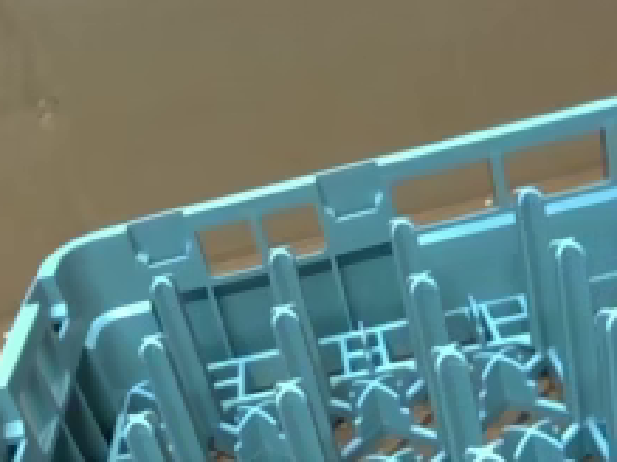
Distance from camera: which is greater, the spot at pixel (615, 176) or the spot at pixel (522, 173)? the spot at pixel (522, 173)
Distance from camera: which is greater, the spot at pixel (387, 139) or the spot at pixel (401, 438)? the spot at pixel (387, 139)
Distance from camera: which is greater, the spot at pixel (547, 221) or the spot at pixel (331, 15)? the spot at pixel (331, 15)
What distance separates the spot at pixel (401, 438) from the spot at pixel (387, 139)? In inches, please. A rough figure will do. roughly 9 in
what depth is the spot at pixel (590, 246) at
In inches, please. A rough figure will do. roughly 18 in
